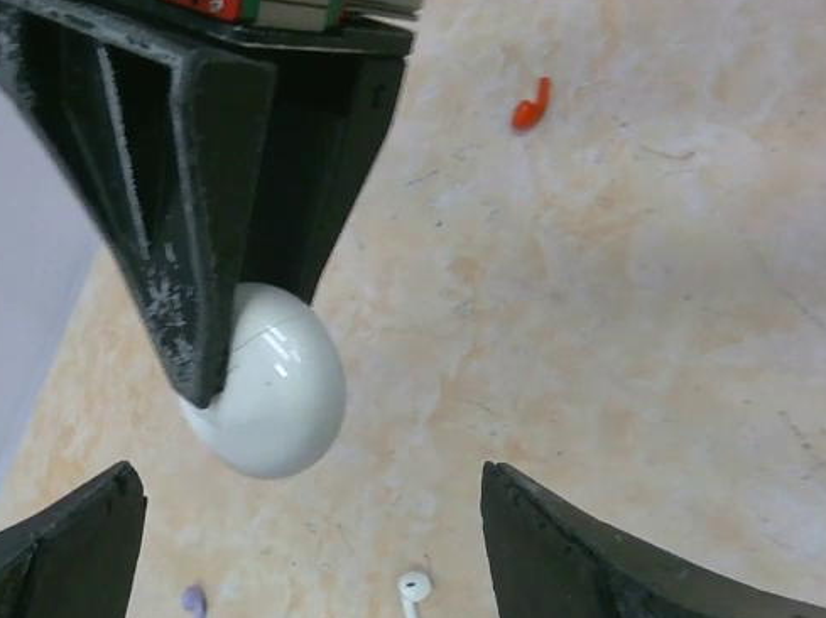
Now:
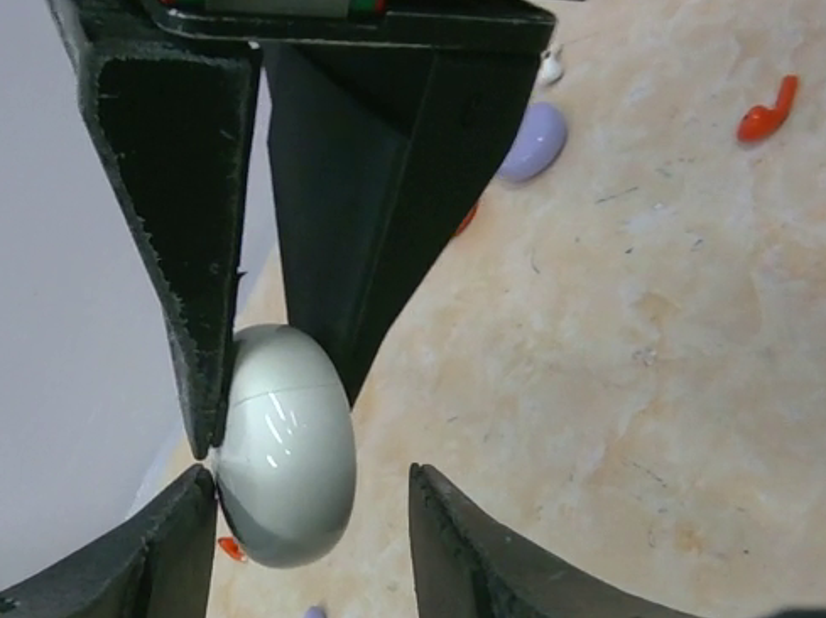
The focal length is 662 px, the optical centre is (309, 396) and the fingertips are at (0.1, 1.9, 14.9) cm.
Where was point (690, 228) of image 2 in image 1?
[484, 201]
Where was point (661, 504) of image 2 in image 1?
[491, 428]
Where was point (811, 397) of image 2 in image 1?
[591, 325]
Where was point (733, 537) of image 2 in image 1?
[550, 444]
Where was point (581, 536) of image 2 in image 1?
[430, 468]
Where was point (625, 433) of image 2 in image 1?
[455, 375]
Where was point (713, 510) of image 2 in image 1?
[532, 426]
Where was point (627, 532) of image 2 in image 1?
[467, 457]
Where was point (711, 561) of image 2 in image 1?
[537, 466]
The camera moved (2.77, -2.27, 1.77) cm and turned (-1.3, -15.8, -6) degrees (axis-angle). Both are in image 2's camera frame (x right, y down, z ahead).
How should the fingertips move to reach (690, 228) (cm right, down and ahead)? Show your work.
In image 1: (484, 201)
Lens distortion: small, but the shift is too small to rely on once the turn is undone
Estimated depth ≈ 31.6 cm
Right of the camera ≈ 18.4 cm
Down from the camera ≈ -8.1 cm
From the fingertips = (right, down, depth) − fingertips = (18.4, -8.1, 31.6) − (0.1, 1.9, 14.9) = (18.3, -10.0, 16.7) cm
Would closing now pinch that exact spot? no
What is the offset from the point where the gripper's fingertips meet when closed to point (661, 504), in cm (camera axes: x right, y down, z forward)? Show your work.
In image 1: (491, 428)
Lens distortion: small
With the camera's turn undone = (491, 428) rotated by (1.3, 15.8, 6) degrees = (704, 448)
Parallax in y = 448 − 504 = -56 px
Pixels from centre = 448 − 396 = 52 px
Depth = (focal length × move down − pixels from centre × move ahead) / parallax = (662 × (-2.27) − 52 × 1.77) / (-56) = (-1502.74 − 92.04) / (-56) = -1594.78 / (-56) = 28.5 cm
Right of the camera ≈ 15.4 cm
Down from the camera ≈ 4.7 cm
From the fingertips = (right, down, depth) − fingertips = (15.4, 4.7, 28.5) − (0.1, 1.9, 14.9) = (15.3, 2.8, 13.6) cm
Would closing now pinch that exact spot? no
